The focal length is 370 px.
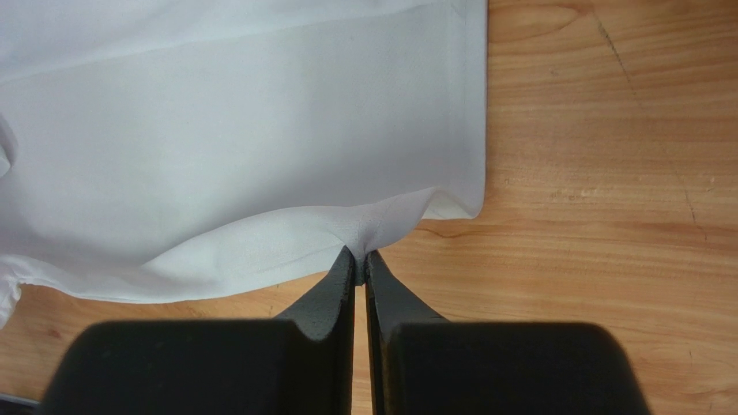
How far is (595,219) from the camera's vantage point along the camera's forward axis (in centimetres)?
19.6

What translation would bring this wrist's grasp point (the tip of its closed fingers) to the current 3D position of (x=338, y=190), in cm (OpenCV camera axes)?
(-1.5, -2.7, 8.1)

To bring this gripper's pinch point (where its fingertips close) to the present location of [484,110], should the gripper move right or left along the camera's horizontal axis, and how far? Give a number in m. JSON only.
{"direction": "right", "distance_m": 0.062}

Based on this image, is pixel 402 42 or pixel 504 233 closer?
pixel 402 42

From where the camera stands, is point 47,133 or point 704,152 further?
point 47,133

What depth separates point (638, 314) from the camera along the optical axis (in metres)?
0.210

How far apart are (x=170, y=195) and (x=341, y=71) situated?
15.8 cm

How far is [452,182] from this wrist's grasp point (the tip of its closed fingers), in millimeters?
83

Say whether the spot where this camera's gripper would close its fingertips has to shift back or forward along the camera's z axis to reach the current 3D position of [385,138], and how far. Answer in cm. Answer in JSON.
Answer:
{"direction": "forward", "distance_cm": 6.0}

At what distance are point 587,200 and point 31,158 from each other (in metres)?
0.395

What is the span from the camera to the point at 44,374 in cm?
42.4

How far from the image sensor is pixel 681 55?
16.0cm

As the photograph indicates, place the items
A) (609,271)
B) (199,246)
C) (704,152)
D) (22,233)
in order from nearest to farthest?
1. (704,152)
2. (609,271)
3. (199,246)
4. (22,233)

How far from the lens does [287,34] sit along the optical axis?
0.202 m

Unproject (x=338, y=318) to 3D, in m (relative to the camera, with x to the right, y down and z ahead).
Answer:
(-0.005, 0.023, 0.077)

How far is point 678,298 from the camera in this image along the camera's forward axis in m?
0.201

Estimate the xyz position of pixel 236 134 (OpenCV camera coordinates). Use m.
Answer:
(-0.081, -0.046, 0.234)

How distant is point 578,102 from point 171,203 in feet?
0.871

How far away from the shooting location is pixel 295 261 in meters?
0.253

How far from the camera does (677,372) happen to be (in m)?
0.217

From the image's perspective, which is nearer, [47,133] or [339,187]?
[339,187]

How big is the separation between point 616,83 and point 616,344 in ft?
0.591

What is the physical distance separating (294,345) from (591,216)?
0.204 metres

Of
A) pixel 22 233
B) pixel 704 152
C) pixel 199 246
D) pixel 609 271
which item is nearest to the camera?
pixel 704 152

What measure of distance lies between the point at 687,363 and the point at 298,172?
255mm

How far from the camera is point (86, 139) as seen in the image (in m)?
0.269

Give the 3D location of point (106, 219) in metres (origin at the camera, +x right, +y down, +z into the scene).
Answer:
(-0.208, 0.010, 0.296)
